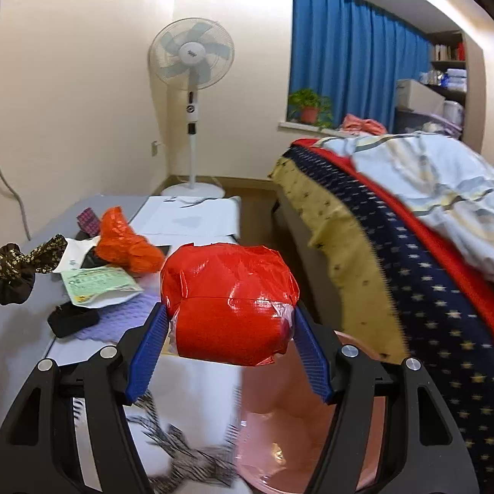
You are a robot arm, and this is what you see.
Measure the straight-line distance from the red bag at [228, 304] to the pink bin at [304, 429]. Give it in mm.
It comes to 503 mm.

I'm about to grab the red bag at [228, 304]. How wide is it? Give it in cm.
7 cm or so.

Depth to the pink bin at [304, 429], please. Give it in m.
The depth is 0.39 m.

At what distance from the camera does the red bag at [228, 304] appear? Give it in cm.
Depth: 10 cm.

